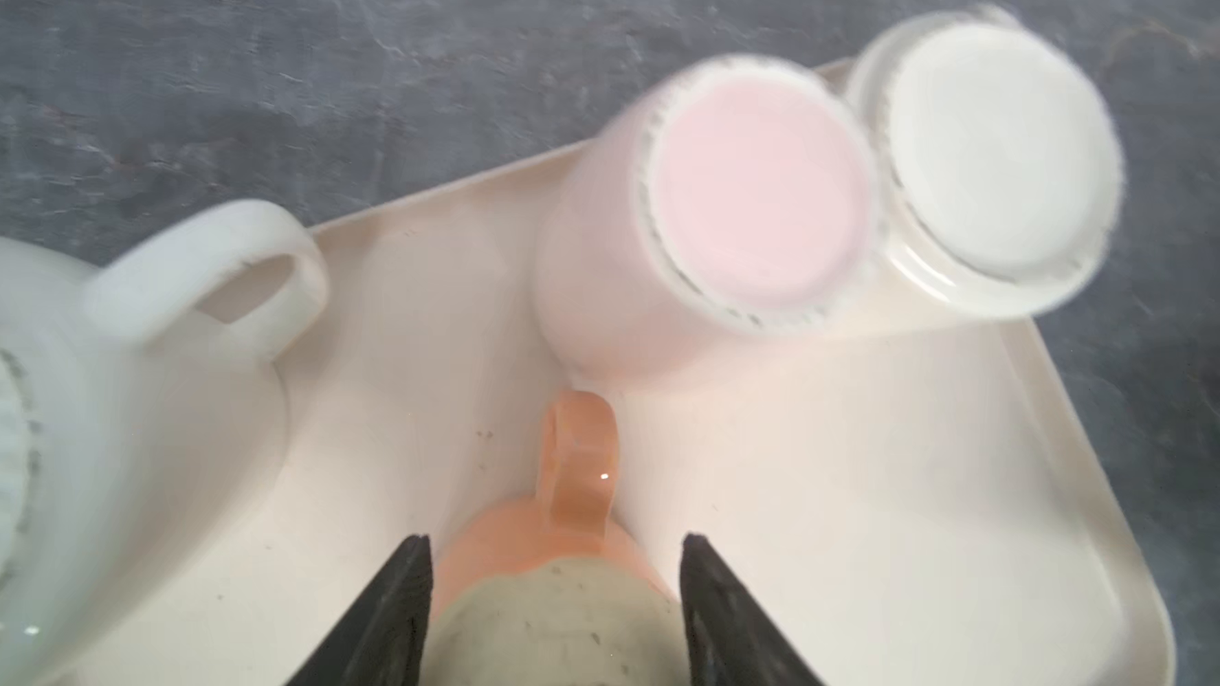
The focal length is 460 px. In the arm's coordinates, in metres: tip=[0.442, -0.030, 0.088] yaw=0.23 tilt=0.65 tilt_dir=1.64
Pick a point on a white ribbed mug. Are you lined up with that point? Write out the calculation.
White ribbed mug: at (115, 373)
Spot straight below the gripper: (525, 478)
Offset right in the image ≈ -0.087 m
Offset up in the image ≈ 0.036 m
Image right, in the arm's axes = (cos(yaw), sin(yaw)) = (cos(0.23), sin(0.23)) = (0.974, 0.228)
Image up, in the arm's axes = (-sin(yaw), cos(yaw)) = (-0.228, 0.974)
Move = offset right · image right + offset up · image up = -0.087 · (0.974, 0.228) + 0.036 · (-0.228, 0.974) = (-0.093, 0.015) m
Target = tip + move = (0.442, -0.030) + (-0.093, 0.015) = (0.349, -0.015) m
Distance to move = √((-0.093)² + 0.015²) = 0.094 m
Lined up (within 0.02 m)? 0.094 ≥ 0.02, so no
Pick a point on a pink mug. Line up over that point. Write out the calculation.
Pink mug: at (751, 187)
Spot straight below the gripper: (525, 478)
Offset right in the image ≈ 0.038 m
Offset up in the image ≈ 0.068 m
Image right, in the arm's axes = (cos(yaw), sin(yaw)) = (cos(0.23), sin(0.23)) = (0.974, 0.228)
Image up, in the arm's axes = (-sin(yaw), cos(yaw)) = (-0.228, 0.974)
Move = offset right · image right + offset up · image up = 0.038 · (0.974, 0.228) + 0.068 · (-0.228, 0.974) = (0.022, 0.075) m
Target = tip + move = (0.442, -0.030) + (0.022, 0.075) = (0.464, 0.045) m
Distance to move = √(0.022² + 0.075²) = 0.078 m
Lined up before the move (within 0.02 m)? 0.078 ≥ 0.02, so no
